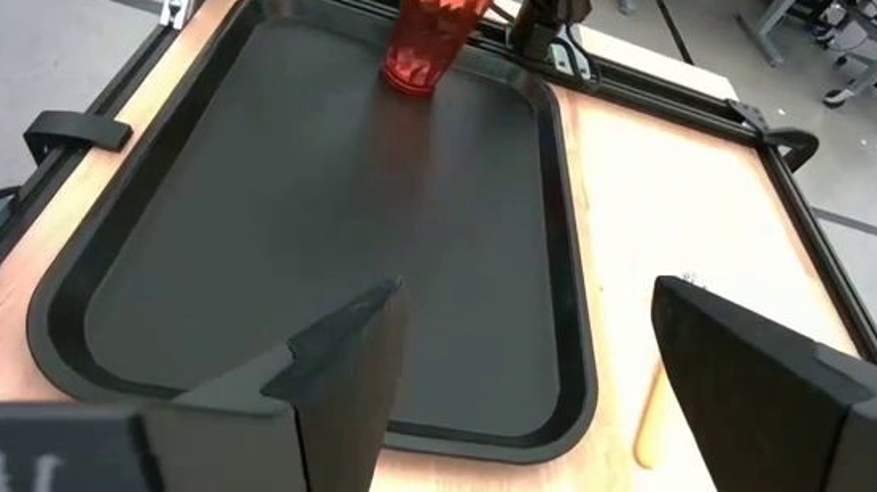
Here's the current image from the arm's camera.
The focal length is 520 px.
Question: Should a hand pushing the cup toward the gripper rest on its right side, camera's view?
Answer: no

Question: If you covered the left half of this photo with your hand, would most of the tray at pixel x=253, y=238 still be visible?
Answer: no

